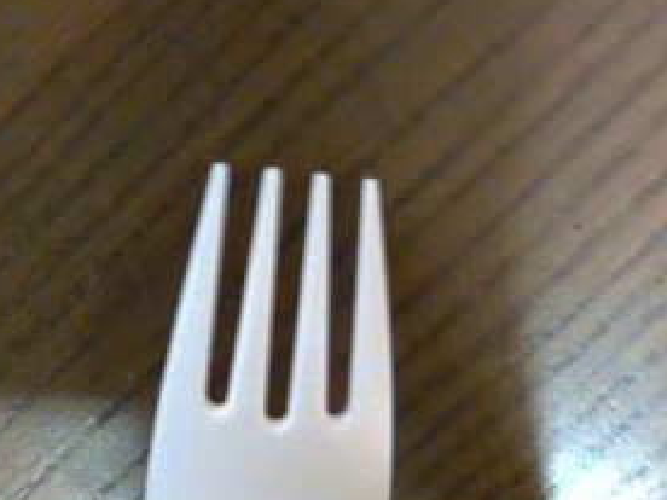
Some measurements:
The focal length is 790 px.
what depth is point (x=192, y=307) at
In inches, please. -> Roughly 3.3 inches.
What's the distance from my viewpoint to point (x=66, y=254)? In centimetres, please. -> Depth: 8.2 centimetres.
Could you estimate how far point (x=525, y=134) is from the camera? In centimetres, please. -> I'd estimate 8.4 centimetres.
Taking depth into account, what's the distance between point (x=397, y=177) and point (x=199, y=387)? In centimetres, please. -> Straight line: 3.1 centimetres.
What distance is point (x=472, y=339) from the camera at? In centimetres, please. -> 8.9 centimetres, roughly.
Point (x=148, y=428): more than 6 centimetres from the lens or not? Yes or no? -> Yes
